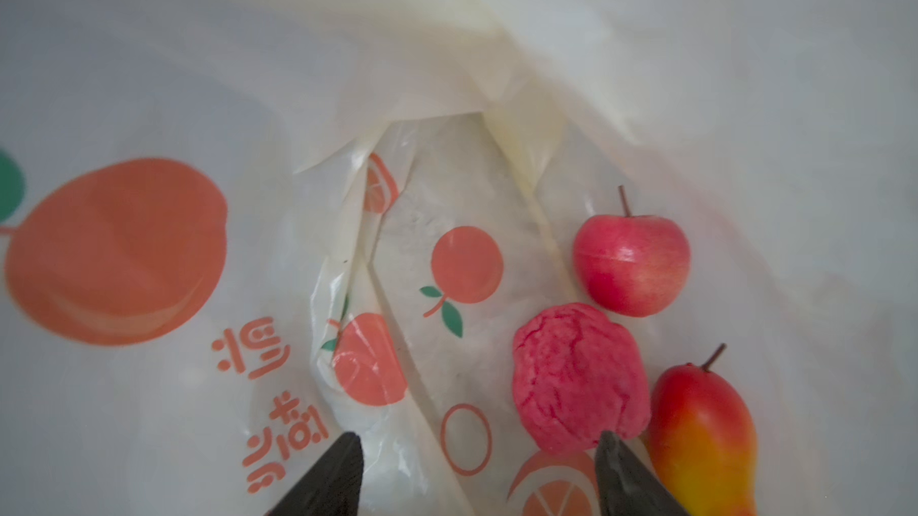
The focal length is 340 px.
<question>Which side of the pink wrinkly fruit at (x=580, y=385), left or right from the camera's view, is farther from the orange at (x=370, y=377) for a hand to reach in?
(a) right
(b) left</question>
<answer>a</answer>
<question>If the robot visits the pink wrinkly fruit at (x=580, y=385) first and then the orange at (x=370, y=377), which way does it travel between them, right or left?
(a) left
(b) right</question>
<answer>a</answer>
